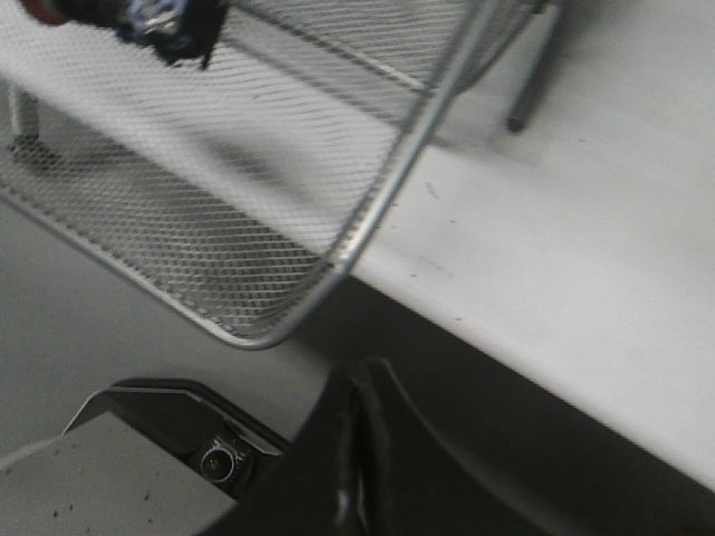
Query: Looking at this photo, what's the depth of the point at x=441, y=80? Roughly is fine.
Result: About 19 cm.
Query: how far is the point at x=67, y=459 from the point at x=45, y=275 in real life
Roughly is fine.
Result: About 64 cm.
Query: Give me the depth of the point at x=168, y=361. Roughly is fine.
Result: About 108 cm.
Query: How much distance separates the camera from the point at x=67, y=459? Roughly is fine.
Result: About 62 cm.
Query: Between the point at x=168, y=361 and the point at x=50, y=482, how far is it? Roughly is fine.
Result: About 50 cm.
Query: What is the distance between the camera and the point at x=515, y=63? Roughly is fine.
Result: About 32 cm.
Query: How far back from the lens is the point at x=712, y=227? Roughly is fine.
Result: About 29 cm.
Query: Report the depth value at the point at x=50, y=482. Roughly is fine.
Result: About 58 cm.
